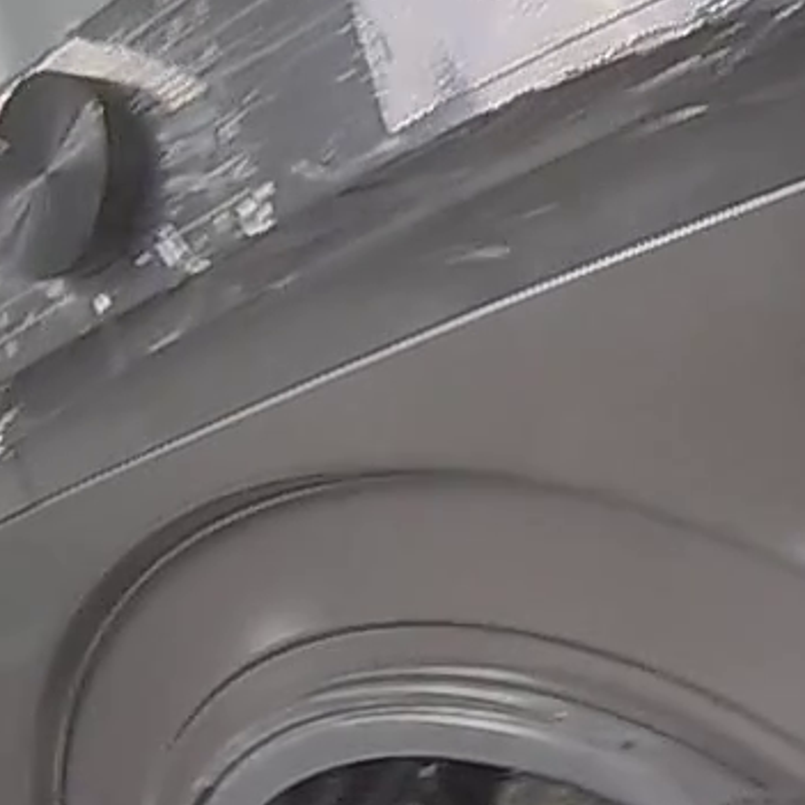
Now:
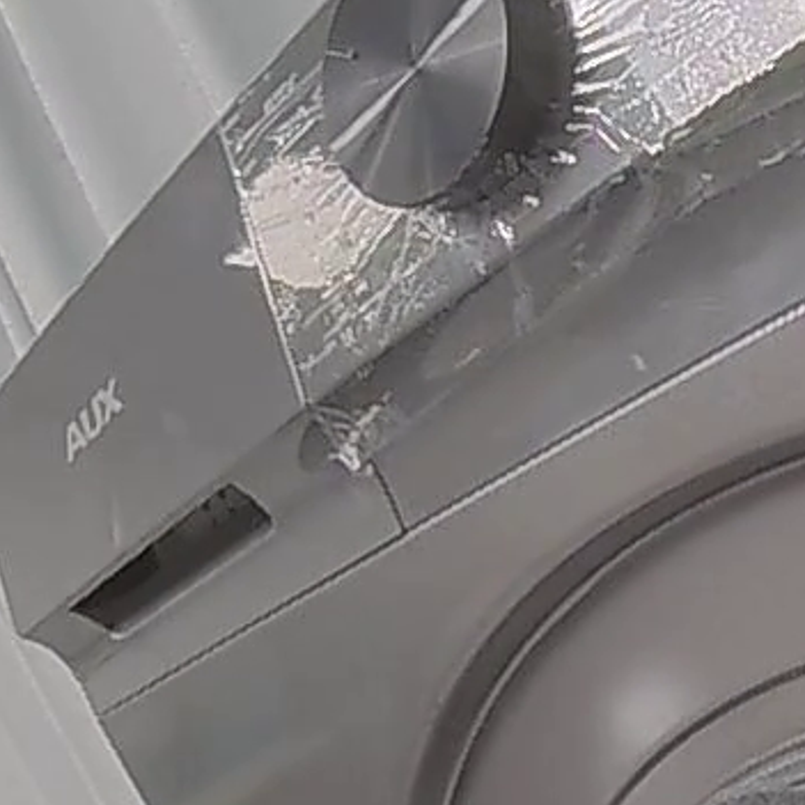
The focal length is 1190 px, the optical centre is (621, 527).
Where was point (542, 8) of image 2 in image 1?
[137, 146]
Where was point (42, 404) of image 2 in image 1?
out of view
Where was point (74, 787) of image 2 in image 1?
out of view
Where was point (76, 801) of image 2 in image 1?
out of view
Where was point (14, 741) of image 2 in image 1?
out of view
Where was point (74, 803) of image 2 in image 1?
out of view
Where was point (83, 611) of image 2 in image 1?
out of view
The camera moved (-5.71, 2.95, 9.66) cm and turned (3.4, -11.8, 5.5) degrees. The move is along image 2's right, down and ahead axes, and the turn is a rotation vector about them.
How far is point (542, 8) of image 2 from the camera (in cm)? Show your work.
Same point in image 1: (137, 146)
Lens distortion: too large to triangulate
Estimated depth ≈ 23.0 cm
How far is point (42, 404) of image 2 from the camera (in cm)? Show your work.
Same point in image 1: out of view, so can't triangulate
Estimated depth ≈ 38.8 cm
